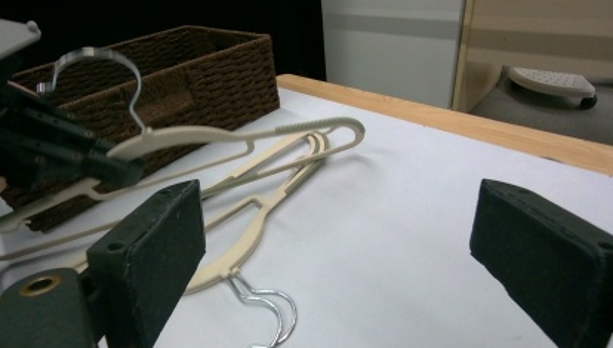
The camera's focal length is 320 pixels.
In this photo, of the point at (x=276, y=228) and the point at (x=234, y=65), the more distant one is the point at (x=234, y=65).
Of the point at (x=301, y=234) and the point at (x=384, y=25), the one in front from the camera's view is the point at (x=301, y=234).
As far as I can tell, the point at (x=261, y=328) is 0.242 meters from the camera.
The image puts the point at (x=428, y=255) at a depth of 0.273 meters.
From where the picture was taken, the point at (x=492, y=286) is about 0.242 meters away.
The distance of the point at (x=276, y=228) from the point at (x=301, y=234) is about 0.028 meters.
